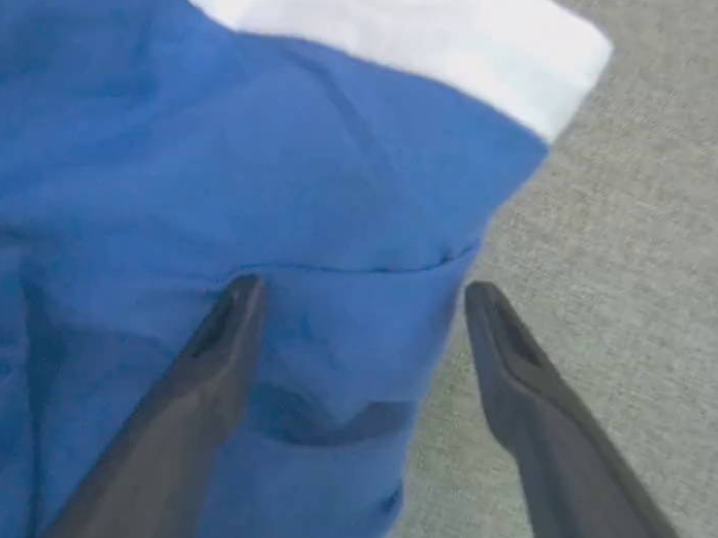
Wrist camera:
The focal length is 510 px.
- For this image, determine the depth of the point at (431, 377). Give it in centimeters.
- 12.9 cm.
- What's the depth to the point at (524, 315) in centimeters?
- 13.0 cm.
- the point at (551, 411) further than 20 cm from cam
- Nope.
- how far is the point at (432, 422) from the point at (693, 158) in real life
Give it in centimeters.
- 9.6 cm.
